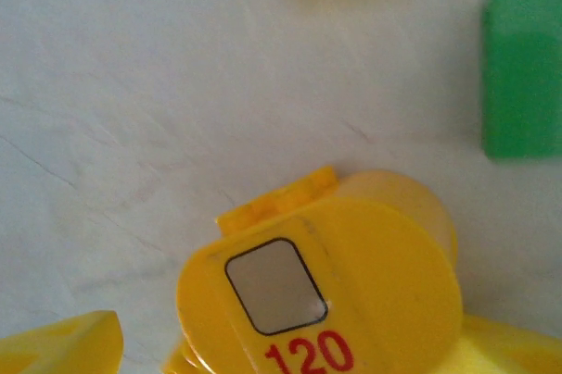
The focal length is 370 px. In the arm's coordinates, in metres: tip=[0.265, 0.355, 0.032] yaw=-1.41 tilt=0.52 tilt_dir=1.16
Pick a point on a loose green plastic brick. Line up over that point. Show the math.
Loose green plastic brick: pixel (522, 79)
Where the gripper would land: (266, 328)
Gap right in the image ≈ 0.049 m
Gap up in the image ≈ 0.058 m
Image right, in the arm's axes = (cos(yaw), sin(yaw)) = (cos(-1.41), sin(-1.41)) = (0.160, -0.987)
Image up, in the arm's axes = (-sin(yaw), cos(yaw)) = (0.987, 0.160)
Move = gap right × image right + gap up × image up = 0.049 × (0.160, -0.987) + 0.058 × (0.987, 0.160) = (0.065, -0.039) m
Goal = tip + move = (0.265, 0.355) + (0.065, -0.039) = (0.330, 0.316) m
Distance to move = √(0.065² + (-0.039)²) = 0.076 m
Lined up before the move (within 0.02 m)? 0.076 ≥ 0.02, so no
